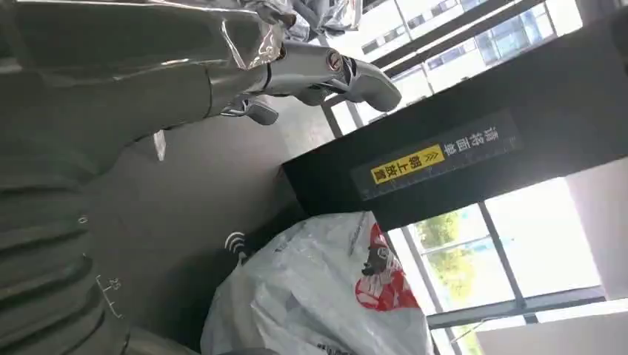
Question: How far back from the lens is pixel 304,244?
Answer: Pixel 304,244 has a depth from the camera of 31.3 cm.

